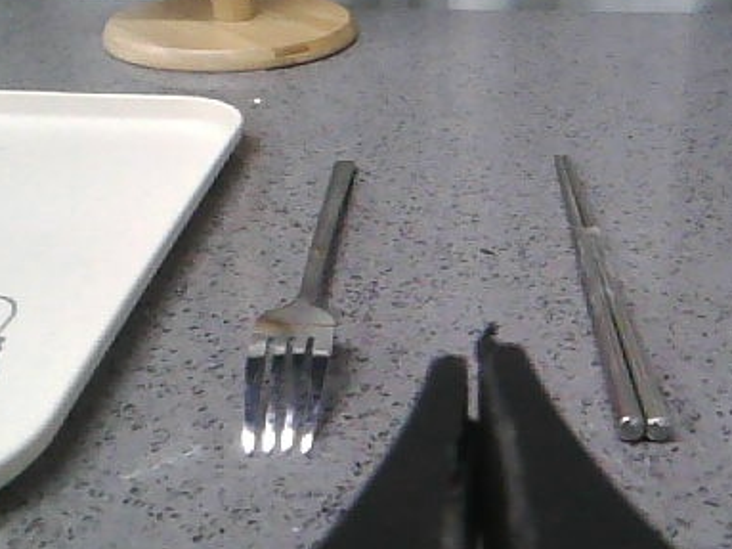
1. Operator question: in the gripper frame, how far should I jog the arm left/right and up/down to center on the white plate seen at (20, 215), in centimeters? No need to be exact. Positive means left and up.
(+17, -7)
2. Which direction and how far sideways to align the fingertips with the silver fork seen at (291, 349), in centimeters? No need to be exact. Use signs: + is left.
+5
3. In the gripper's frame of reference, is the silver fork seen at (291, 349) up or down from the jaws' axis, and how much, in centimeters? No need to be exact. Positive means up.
-7
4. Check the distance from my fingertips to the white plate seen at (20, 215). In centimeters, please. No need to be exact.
30
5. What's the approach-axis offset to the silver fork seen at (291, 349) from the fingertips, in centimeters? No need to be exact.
13
